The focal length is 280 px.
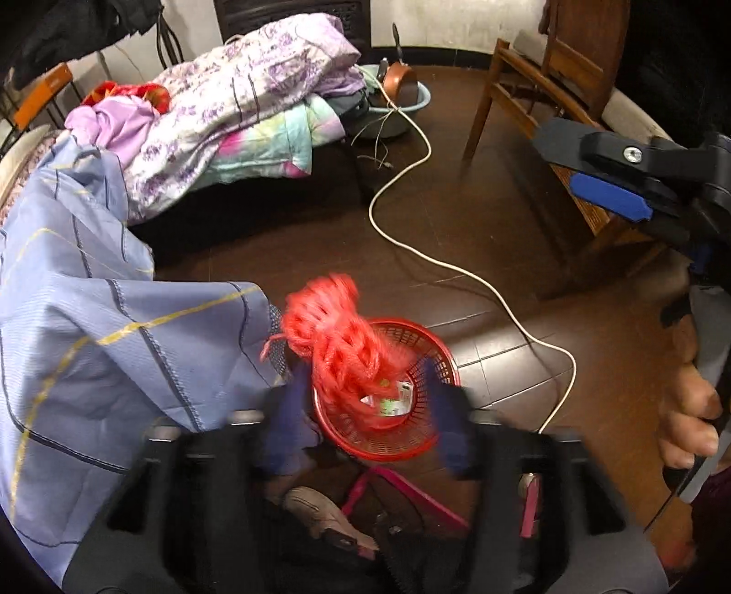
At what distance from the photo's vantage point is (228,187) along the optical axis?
76.4 centimetres

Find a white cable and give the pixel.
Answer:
(457, 269)

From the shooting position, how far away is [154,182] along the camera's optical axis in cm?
39.5

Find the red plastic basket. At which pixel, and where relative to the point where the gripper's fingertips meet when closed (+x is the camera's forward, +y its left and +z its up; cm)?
(441,352), offset (26.2, -10.8, -5.2)

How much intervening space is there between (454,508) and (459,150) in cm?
101.6

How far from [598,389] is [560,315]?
0.232 metres

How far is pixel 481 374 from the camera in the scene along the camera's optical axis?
1.788ft

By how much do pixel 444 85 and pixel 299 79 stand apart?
1.048m

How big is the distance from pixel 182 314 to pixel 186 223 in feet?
2.205

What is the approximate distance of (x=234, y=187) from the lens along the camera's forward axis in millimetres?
763

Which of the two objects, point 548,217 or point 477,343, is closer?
point 477,343

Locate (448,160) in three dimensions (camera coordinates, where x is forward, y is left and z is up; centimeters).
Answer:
(80.3, -25.9, 41.9)

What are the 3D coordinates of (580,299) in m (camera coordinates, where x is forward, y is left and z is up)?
(0.609, -0.581, -0.018)

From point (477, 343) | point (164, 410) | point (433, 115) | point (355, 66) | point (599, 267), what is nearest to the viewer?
point (164, 410)

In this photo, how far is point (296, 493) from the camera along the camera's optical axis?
0.417 meters

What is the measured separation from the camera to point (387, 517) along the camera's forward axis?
428mm

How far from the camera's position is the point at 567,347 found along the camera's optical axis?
1.831ft

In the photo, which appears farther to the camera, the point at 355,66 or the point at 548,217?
the point at 548,217

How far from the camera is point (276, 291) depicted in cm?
62.4
